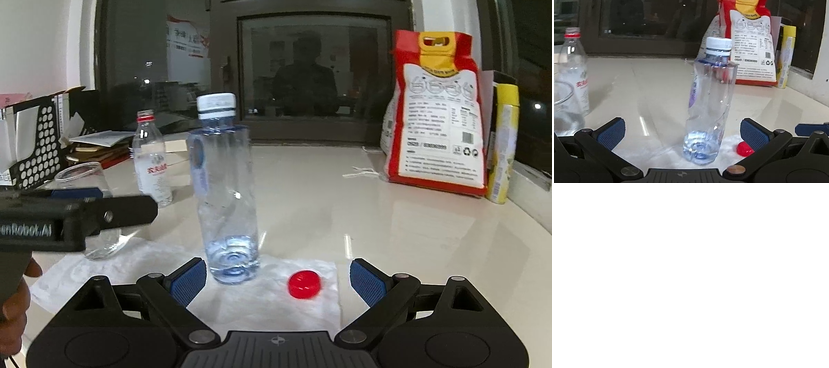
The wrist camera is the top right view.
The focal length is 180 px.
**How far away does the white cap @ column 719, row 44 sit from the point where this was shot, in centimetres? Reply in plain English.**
Seen from the camera, the white cap @ column 719, row 44 lies at a depth of 20.9 cm.

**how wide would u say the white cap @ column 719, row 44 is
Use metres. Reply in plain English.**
Side to side, the width of the white cap @ column 719, row 44 is about 0.021 m.

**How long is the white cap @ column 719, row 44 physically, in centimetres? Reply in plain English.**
The span of the white cap @ column 719, row 44 along its longest direction is 3.2 cm.

